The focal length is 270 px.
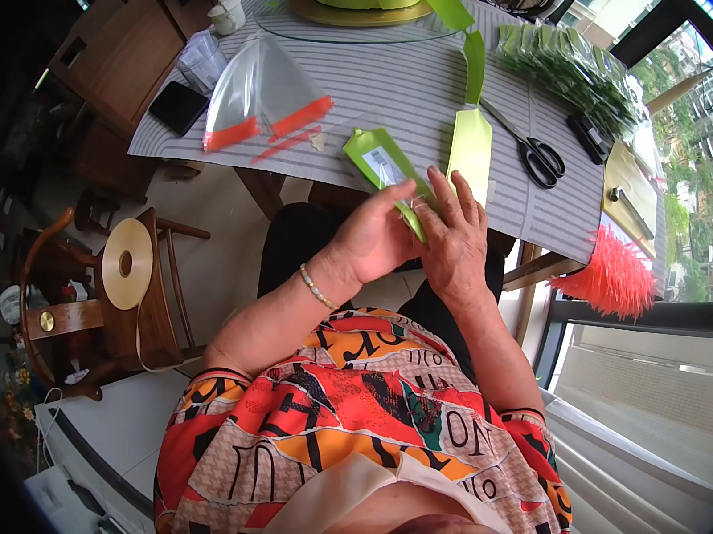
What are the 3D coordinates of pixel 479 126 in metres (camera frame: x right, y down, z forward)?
(0.173, -0.206, 0.329)

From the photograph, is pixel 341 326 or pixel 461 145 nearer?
pixel 461 145

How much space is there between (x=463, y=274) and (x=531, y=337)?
1.015 meters

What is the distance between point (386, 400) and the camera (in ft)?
0.804

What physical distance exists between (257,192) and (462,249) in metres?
0.778

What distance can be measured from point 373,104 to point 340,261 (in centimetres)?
25.1

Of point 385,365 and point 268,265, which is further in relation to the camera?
point 268,265

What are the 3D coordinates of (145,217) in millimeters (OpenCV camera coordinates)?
(-700, -159, 687)

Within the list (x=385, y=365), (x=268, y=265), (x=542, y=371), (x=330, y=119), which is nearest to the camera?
(x=385, y=365)

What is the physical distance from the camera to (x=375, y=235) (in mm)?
288

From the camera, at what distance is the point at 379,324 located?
0.383 m

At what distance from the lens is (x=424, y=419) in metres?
0.222

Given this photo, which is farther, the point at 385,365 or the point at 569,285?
the point at 569,285

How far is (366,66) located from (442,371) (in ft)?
1.582

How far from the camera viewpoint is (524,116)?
1.155 ft

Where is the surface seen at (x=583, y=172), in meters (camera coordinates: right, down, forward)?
(0.400, -0.173, 0.341)

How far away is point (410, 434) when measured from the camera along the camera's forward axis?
20.8cm

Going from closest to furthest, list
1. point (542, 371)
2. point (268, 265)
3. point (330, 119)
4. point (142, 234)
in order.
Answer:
point (330, 119)
point (268, 265)
point (142, 234)
point (542, 371)

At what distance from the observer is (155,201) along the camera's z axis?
3.895ft

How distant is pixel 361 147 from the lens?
0.332m

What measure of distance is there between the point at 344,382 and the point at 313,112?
14.18 inches

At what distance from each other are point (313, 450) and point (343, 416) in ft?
0.150

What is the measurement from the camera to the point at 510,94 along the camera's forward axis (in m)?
0.359
